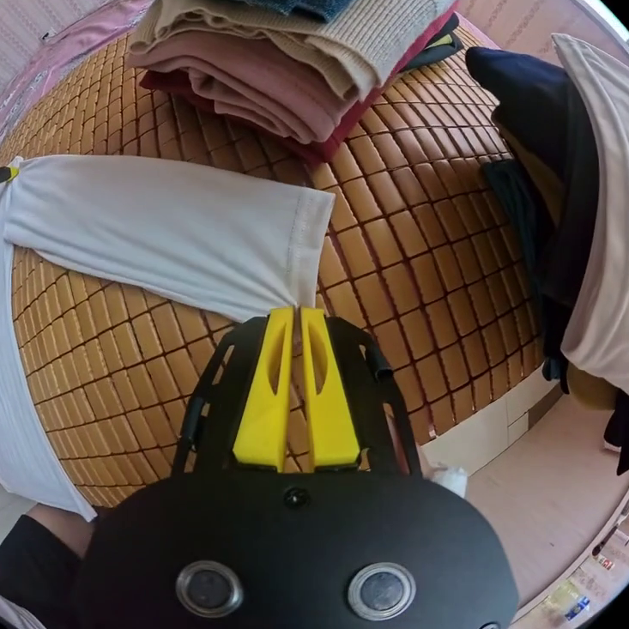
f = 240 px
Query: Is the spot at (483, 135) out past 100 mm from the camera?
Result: yes
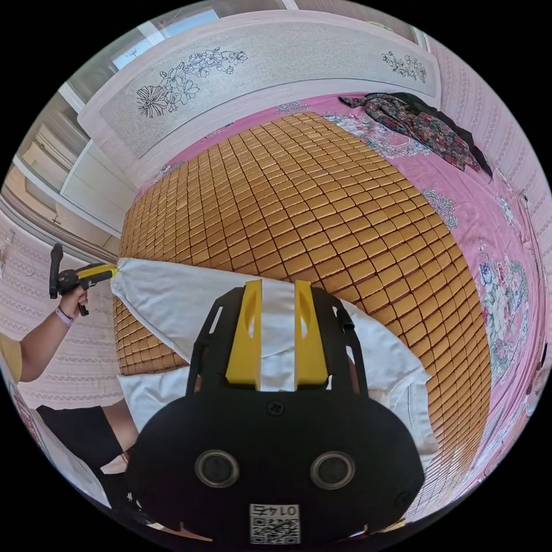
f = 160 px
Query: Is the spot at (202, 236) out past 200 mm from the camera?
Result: yes
